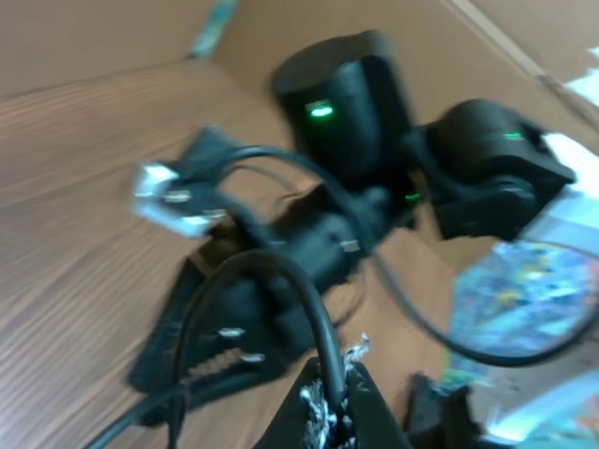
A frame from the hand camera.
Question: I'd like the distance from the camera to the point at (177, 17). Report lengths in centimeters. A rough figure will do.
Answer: About 85 cm

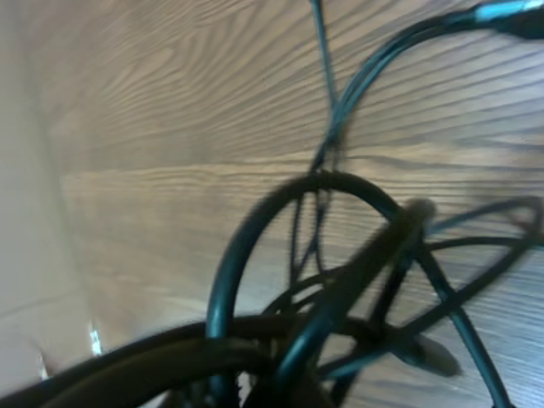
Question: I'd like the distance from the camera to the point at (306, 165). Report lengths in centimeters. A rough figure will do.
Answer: About 32 cm

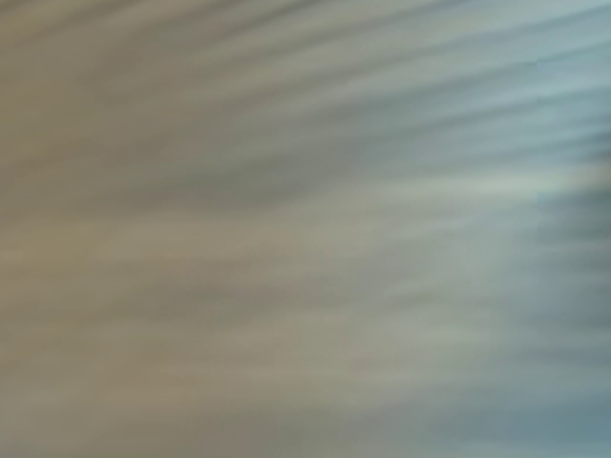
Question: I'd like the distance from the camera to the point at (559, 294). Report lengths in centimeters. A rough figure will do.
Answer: About 22 cm

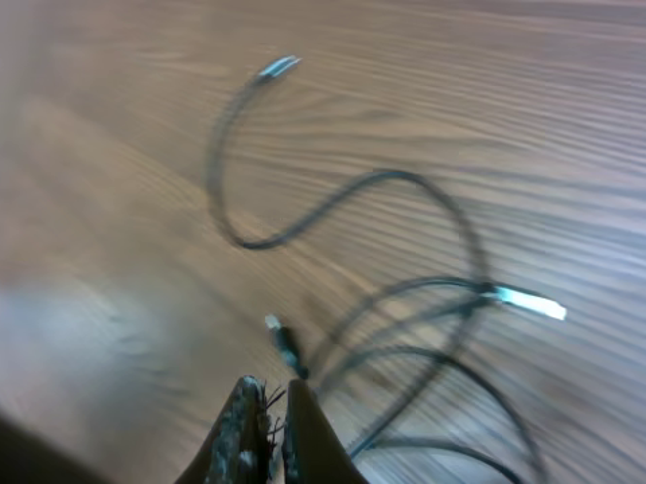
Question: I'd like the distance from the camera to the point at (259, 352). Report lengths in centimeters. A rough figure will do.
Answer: About 35 cm

